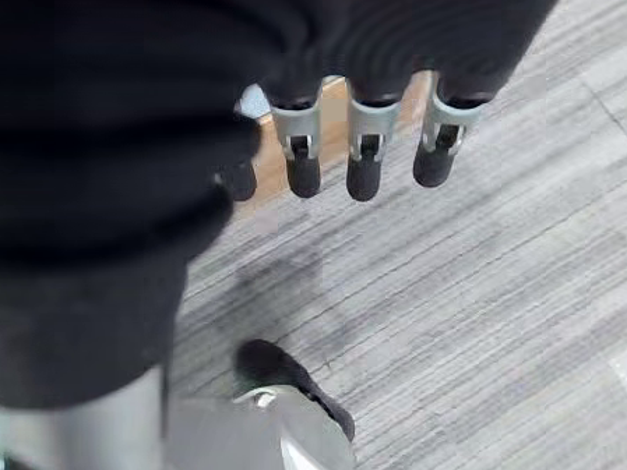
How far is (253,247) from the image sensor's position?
1.923ft

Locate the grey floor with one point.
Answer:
(545, 239)

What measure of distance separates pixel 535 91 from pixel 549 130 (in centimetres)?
6.0

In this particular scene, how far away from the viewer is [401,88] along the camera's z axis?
0.122 metres

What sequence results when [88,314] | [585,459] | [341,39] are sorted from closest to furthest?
1. [88,314]
2. [341,39]
3. [585,459]

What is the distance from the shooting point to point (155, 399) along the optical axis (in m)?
0.073

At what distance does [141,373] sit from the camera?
6.6cm

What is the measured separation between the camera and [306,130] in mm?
167

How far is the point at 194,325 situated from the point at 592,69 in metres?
0.643

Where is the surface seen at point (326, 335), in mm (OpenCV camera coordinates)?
(16, 128, 565)

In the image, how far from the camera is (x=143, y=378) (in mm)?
67

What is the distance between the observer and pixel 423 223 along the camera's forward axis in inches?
23.39

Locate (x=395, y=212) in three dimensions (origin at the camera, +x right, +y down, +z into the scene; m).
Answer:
(0.110, -0.030, 0.597)

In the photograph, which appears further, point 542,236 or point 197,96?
point 542,236

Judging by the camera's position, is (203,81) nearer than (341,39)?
Yes

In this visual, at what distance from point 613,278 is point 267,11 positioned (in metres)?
0.650

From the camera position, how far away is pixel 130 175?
0.048m

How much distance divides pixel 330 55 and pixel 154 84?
51mm
